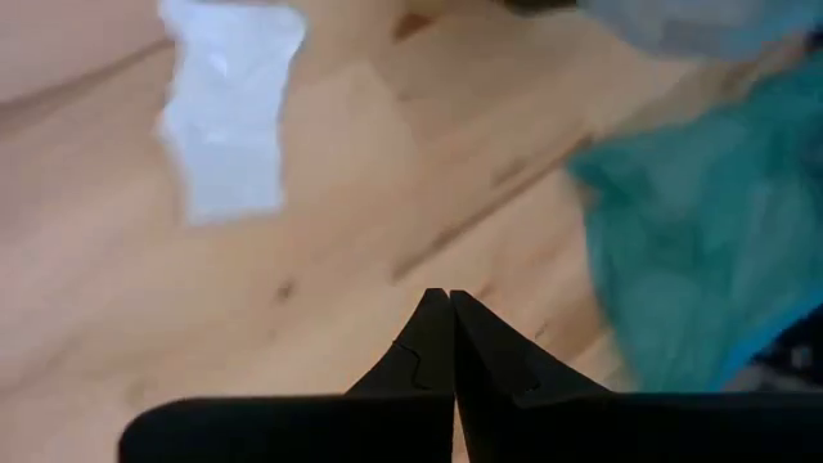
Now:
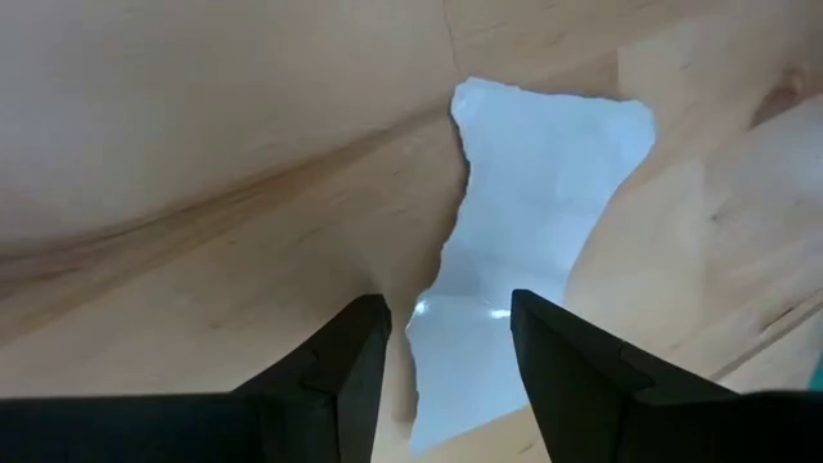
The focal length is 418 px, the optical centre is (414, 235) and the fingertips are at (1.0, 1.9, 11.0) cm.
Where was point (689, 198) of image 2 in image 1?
[371, 86]
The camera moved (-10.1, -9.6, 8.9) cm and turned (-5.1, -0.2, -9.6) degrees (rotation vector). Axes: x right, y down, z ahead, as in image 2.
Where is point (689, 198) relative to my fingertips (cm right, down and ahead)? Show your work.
In image 1: (371, 86)
Lens distortion: small
Corrected for the turn = (371, 86) rotated by (5.1, 0.2, 9.6) degrees = (400, 38)
Shift in x = 400 - 689 = -289 px
Pixels from centre = 400 - 414 = -14 px
Depth = (focal length * move right - pixels from centre * move ahead) / shift = (418 * (-10.1) - (-14) * 8.9) / (-289) = (-4221.8 - (-124.6)) / (-289) = -4097.2 / (-289) = 14.2 cm
Right of the camera: about 9.5 cm
Down from the camera: about -1.3 cm
From the fingertips = (right, down, depth) - fingertips = (9.5, -1.3, 14.2) - (1.0, 1.9, 11.0) = (8.5, -3.2, 3.2) cm
Would the fingertips close on that exact spot? no
